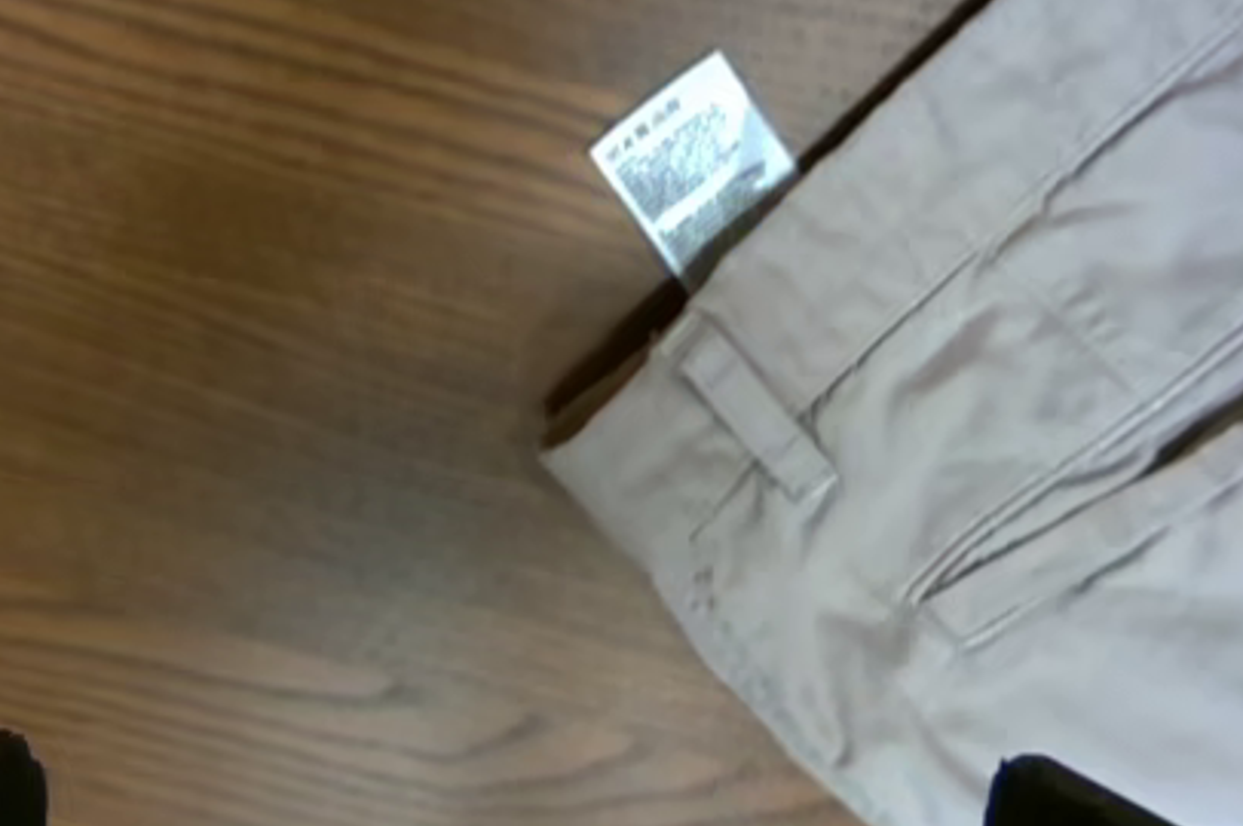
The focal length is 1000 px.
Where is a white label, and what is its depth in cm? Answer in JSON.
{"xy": [690, 160], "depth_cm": 22.9}
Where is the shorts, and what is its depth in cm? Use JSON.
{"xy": [1030, 466], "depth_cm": 24.7}
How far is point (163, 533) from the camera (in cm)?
26.4
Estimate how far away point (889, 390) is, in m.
0.24
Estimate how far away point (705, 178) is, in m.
0.23
